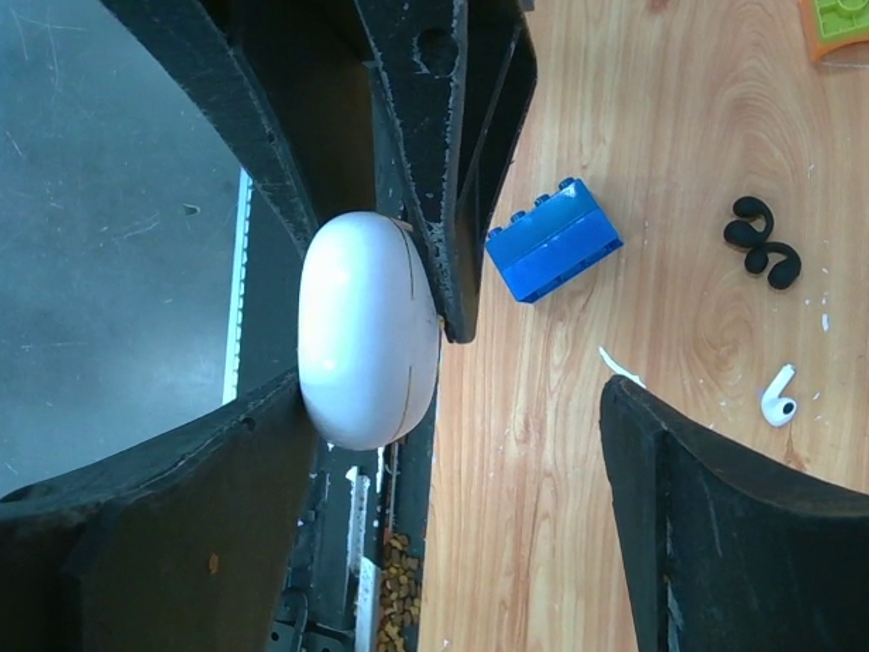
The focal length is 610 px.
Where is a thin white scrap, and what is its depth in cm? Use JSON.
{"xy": [605, 356], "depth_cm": 34.5}
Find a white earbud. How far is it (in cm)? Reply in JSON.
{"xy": [776, 405], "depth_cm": 31.0}
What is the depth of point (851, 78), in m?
0.307
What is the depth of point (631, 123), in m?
0.343
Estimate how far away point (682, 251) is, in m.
0.332
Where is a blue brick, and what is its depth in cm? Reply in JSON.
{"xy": [560, 236], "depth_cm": 32.2}
